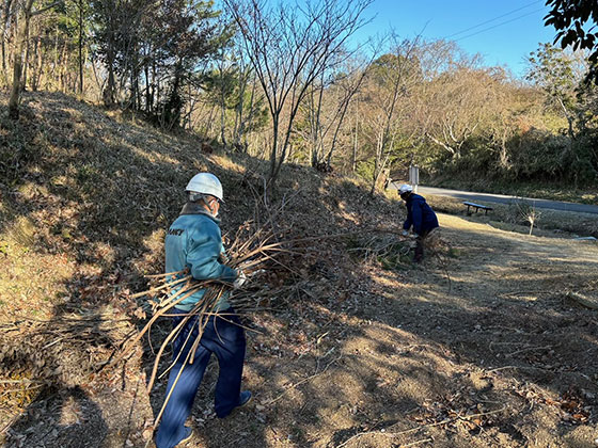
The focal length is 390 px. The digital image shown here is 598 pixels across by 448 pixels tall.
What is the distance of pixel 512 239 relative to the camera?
34.2 feet

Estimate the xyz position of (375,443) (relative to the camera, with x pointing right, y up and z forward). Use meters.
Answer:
(0.49, -1.40, 2.51)

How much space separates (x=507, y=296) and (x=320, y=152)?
1020 centimetres

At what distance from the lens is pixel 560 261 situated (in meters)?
7.23

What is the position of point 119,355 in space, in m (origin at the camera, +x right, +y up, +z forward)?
(-1.31, -0.96, 2.90)

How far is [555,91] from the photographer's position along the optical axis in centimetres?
2058

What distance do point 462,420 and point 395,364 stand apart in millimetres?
924

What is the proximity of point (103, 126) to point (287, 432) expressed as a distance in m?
8.11

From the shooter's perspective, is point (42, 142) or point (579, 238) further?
point (579, 238)

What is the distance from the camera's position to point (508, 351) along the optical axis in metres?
3.55

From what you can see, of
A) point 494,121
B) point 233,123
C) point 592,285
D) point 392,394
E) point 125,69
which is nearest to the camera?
point 392,394

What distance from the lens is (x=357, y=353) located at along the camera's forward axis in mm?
3775

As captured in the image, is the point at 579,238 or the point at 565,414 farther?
the point at 579,238

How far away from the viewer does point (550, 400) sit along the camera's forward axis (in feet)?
8.94

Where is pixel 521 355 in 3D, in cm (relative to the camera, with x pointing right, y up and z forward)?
(198, -117, 345)

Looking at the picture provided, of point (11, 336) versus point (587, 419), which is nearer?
point (587, 419)

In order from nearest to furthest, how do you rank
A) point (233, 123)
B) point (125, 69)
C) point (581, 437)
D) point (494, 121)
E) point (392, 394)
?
1. point (581, 437)
2. point (392, 394)
3. point (125, 69)
4. point (233, 123)
5. point (494, 121)

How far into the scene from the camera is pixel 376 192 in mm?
13443

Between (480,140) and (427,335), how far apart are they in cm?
2777

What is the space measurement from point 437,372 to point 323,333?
141cm

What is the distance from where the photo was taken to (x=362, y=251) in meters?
7.42

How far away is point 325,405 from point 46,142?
6629 millimetres

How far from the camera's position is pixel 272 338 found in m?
4.28
